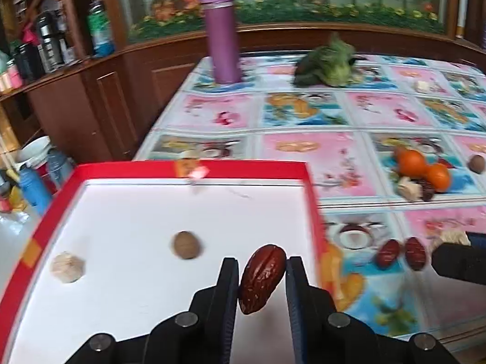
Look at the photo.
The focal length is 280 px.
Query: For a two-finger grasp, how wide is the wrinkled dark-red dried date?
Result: 16 millimetres
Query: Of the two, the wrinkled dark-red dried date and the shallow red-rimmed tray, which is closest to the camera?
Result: The wrinkled dark-red dried date
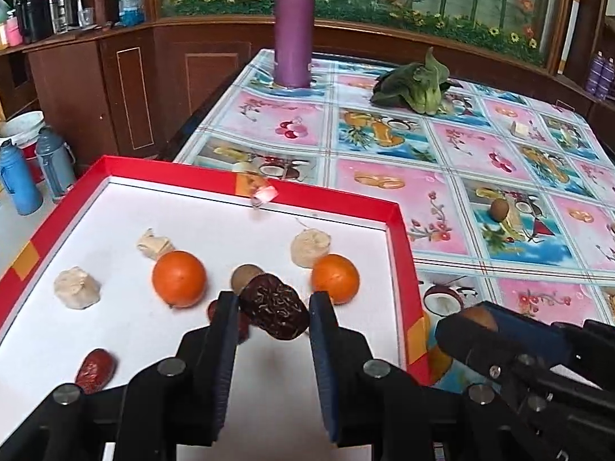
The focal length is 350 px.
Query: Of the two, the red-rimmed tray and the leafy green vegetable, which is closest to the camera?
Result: The red-rimmed tray
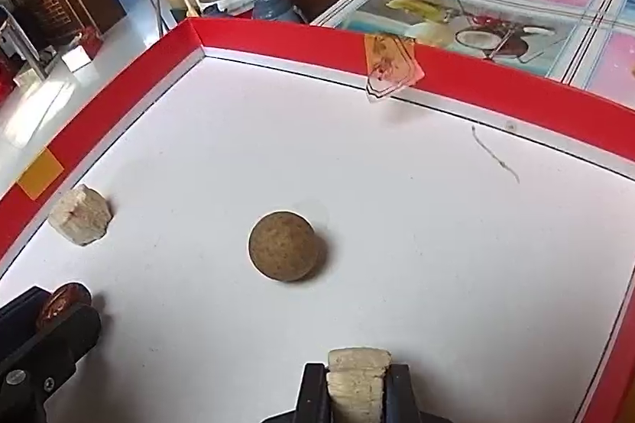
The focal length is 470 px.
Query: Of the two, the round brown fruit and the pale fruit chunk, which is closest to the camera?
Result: The pale fruit chunk
